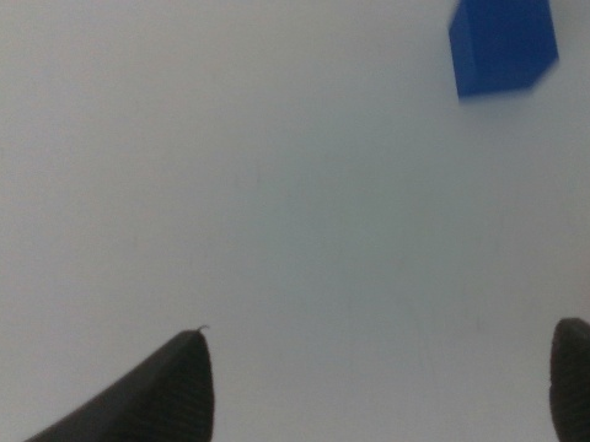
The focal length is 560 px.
| the blue cube at (503,41) L/R | right |
